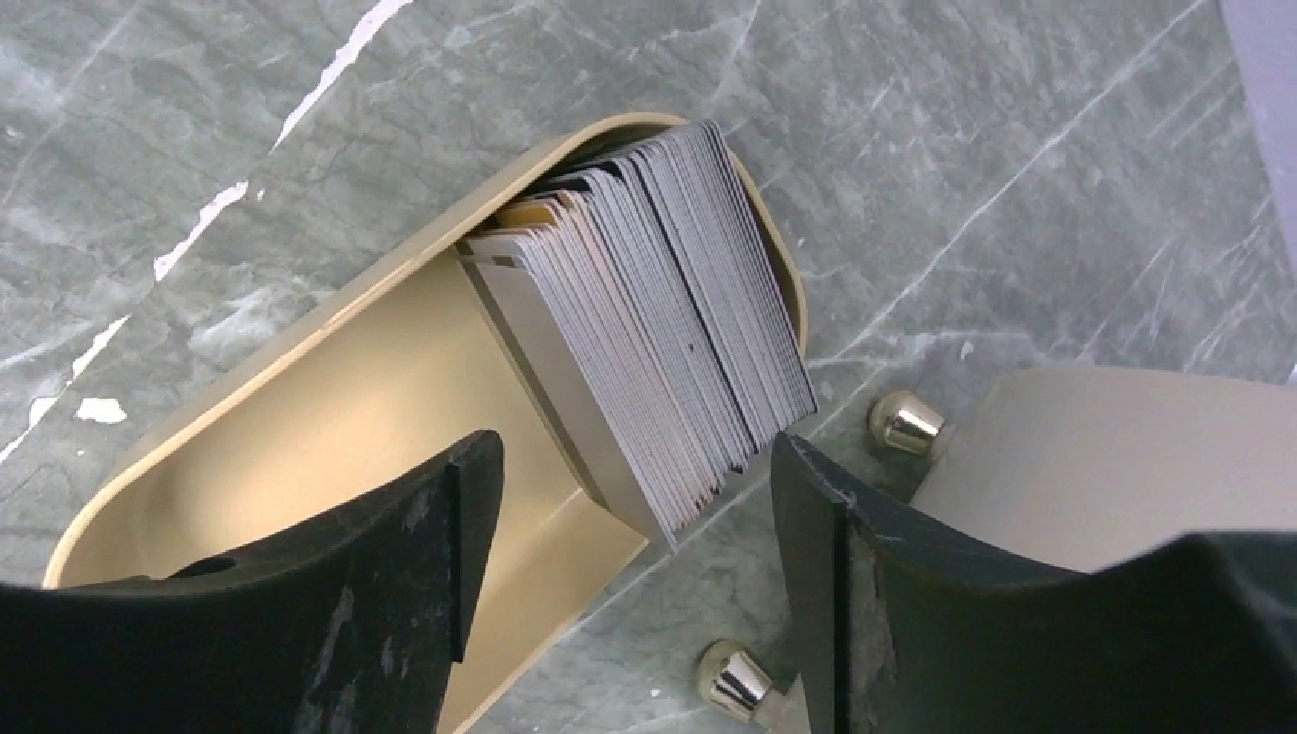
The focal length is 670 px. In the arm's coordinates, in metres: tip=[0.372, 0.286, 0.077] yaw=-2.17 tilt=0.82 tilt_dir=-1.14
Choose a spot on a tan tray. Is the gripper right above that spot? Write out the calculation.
Tan tray: pixel (380, 378)
Where the gripper would land: (616, 435)
Offset right in the picture ~ -0.047 m
Offset up in the picture ~ 0.008 m
Picture right, in the arm's axes = (cos(yaw), sin(yaw)) = (cos(-2.17), sin(-2.17)) = (-0.564, -0.826)
Picture up, in the arm's axes = (-sin(yaw), cos(yaw)) = (0.826, -0.564)
Move = offset right * picture right + offset up * picture up = -0.047 * (-0.564, -0.826) + 0.008 * (0.826, -0.564) = (0.033, 0.034) m
Goal = tip + move = (0.372, 0.286) + (0.033, 0.034) = (0.405, 0.320) m
Distance to move = sqrt(0.033**2 + 0.034**2) = 0.047 m
Lined up (within 0.02 m)? 0.047 >= 0.02, so no
